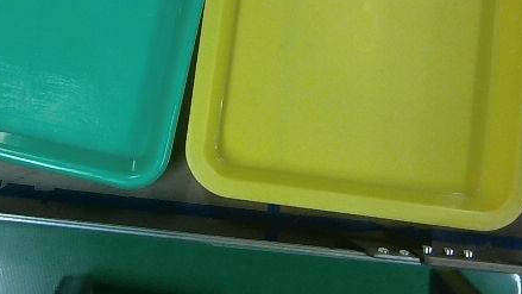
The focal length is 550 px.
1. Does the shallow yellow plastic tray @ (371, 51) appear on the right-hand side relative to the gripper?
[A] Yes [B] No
[A] Yes
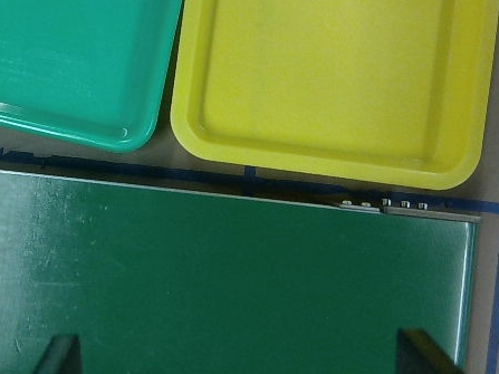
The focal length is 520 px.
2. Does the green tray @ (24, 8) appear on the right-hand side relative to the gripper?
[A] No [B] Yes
[A] No
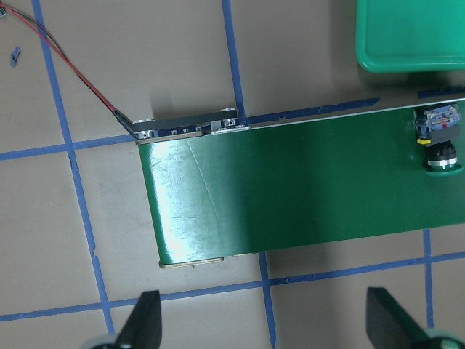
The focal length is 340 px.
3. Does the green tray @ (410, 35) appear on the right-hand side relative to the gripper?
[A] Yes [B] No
[A] Yes
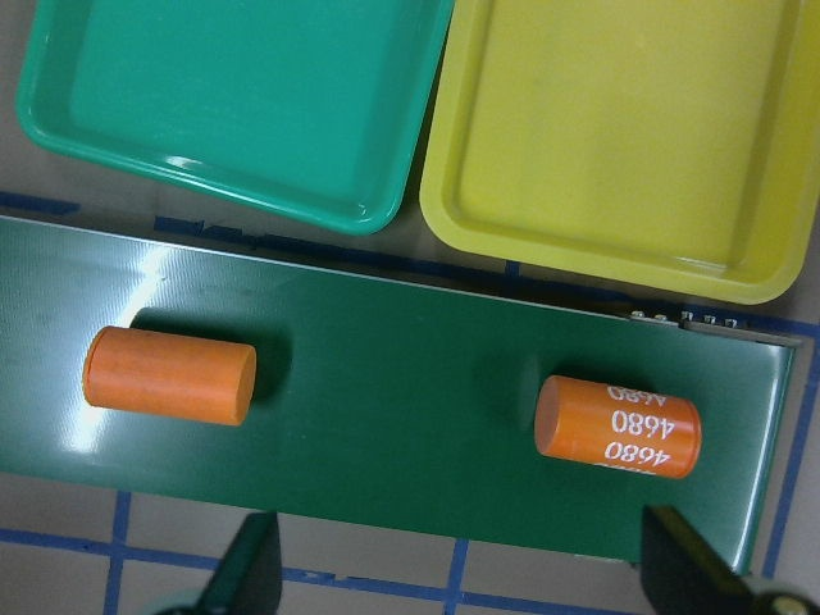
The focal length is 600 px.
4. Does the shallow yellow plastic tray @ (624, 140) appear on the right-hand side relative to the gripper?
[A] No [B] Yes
[B] Yes
